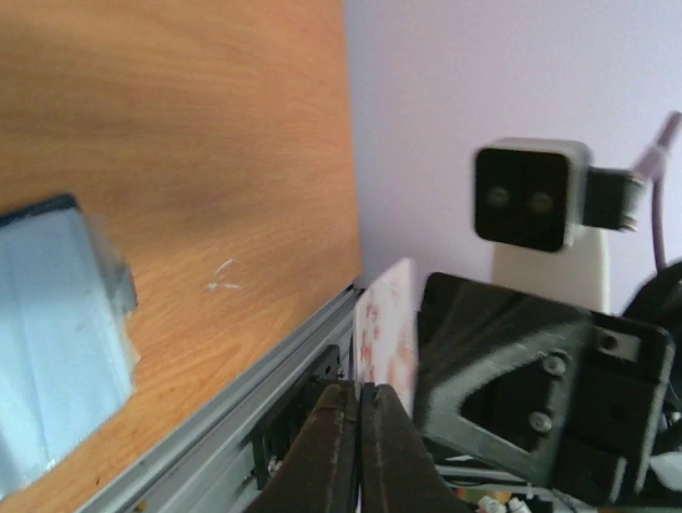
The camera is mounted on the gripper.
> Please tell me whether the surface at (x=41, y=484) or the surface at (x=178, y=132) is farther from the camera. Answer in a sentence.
Measured from the camera, the farther of the surface at (x=41, y=484) and the surface at (x=178, y=132) is the surface at (x=178, y=132).
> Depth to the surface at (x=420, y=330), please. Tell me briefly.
The surface at (x=420, y=330) is at a depth of 214 millimetres.
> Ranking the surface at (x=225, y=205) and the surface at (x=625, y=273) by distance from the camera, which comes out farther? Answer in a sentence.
In terms of distance to the camera, between the surface at (x=225, y=205) and the surface at (x=625, y=273) the larger belongs to the surface at (x=625, y=273).
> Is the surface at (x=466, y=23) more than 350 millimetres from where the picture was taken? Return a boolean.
True
